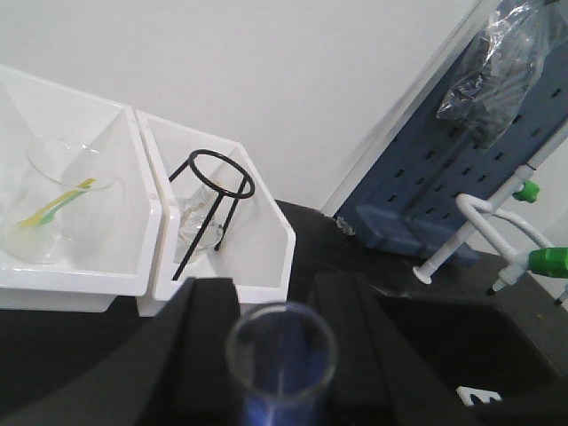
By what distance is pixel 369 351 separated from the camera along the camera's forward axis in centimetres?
9.0

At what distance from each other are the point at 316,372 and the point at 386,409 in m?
0.013

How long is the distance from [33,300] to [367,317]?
34.4 cm

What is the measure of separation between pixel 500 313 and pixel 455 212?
0.776 feet

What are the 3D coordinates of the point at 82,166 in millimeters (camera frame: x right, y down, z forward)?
(-203, -30, 466)

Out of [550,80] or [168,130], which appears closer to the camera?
[168,130]

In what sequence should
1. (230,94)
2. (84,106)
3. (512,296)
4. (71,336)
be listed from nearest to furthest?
1. (71,336)
2. (84,106)
3. (230,94)
4. (512,296)

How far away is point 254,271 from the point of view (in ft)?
1.631

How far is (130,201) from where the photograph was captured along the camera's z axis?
15.76 inches

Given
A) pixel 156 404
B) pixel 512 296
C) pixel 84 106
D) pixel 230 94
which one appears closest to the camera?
pixel 156 404

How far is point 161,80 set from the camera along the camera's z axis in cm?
56.7

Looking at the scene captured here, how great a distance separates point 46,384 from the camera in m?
0.331

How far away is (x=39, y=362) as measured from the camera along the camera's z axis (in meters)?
0.340

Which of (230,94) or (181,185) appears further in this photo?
(230,94)

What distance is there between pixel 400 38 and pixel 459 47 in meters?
0.107

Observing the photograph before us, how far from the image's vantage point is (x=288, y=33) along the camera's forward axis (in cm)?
59.4

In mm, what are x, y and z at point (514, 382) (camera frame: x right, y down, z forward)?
(497, 388, 912)

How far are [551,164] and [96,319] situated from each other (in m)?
1.138

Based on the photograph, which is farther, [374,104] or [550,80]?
[550,80]

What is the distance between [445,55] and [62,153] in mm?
590

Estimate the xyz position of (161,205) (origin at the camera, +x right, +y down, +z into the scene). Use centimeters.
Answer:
(-10.3, 1.0, 40.1)

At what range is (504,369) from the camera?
93.1cm

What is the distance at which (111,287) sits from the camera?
14.12 inches
